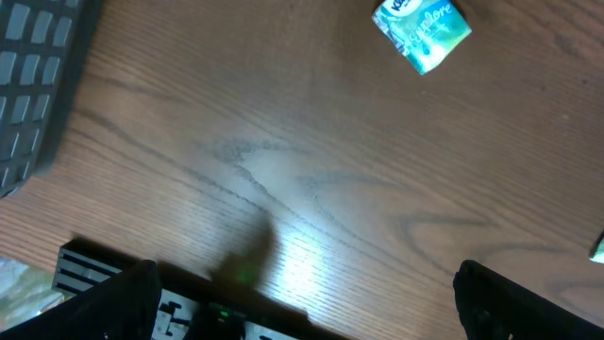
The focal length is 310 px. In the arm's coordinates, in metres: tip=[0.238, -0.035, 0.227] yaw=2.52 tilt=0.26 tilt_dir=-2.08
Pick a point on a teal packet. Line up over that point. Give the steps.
Teal packet: at (425, 26)
Spot straight below the gripper: (309, 158)
Offset right in the image ≈ 0.102 m
Offset up in the image ≈ 0.124 m
Image right, in the arm's axes = (cos(yaw), sin(yaw)) = (cos(2.52), sin(2.52)) = (-0.813, 0.582)
Image up, in the arm's axes = (-sin(yaw), cos(yaw)) = (-0.582, -0.813)
Move = offset right × image right + offset up × image up = 0.102 × (-0.813, 0.582) + 0.124 × (-0.582, -0.813) = (-0.155, -0.041) m
Target = tip + move = (0.238, -0.035) + (-0.155, -0.041) = (0.083, -0.076) m
Distance to move = √((-0.155)² + (-0.041)²) = 0.160 m
Lined up before moving (within 0.02 m)? 0.160 ≥ 0.02, so no
